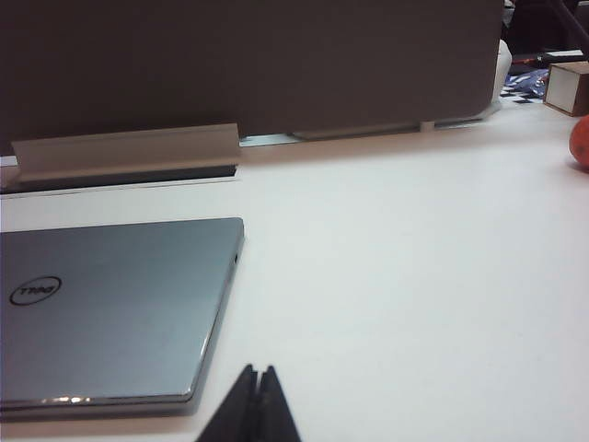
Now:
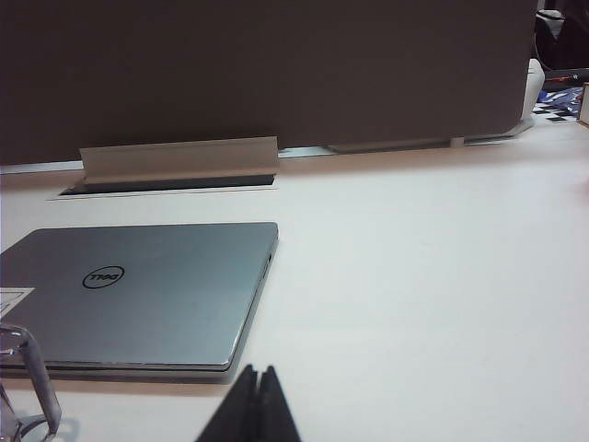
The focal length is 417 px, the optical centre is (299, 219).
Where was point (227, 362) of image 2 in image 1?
[189, 390]
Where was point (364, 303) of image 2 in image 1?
[347, 305]
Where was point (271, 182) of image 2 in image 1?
[232, 174]
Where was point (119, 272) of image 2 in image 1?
[54, 283]
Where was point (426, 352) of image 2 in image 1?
[422, 360]
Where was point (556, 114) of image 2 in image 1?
[521, 97]
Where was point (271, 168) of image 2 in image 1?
[232, 158]
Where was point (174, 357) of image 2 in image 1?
[122, 389]
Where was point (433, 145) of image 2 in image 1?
[403, 131]
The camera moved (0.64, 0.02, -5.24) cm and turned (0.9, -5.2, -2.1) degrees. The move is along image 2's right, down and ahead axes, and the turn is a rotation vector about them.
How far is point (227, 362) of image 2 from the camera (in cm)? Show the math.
Same point in image 1: (189, 390)
Lens distortion: small
Corrected for the turn = (189, 390) rotated by (-0.9, 5.2, 2.1) degrees = (222, 391)
Shift in y = 391 − 362 = 29 px
Pixels from centre = 391 − 219 = 172 px
Depth = (focal length × move down − pixels from centre × move ahead) / shift = (417 × 0.02 − 172 × (-5.24)) / 29 = (8.34 − (-901.28)) / 29 = 909.62 / 29 = 31.4 cm
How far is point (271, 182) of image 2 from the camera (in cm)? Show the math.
Same point in image 1: (232, 174)
Lens distortion: small
Corrected for the turn = (232, 174) rotated by (-0.9, 5.2, 2.1) degrees = (272, 179)
Shift in y = 179 − 182 = -3 px, too small to triangulate
Depth by eye ≈ 68.1 cm
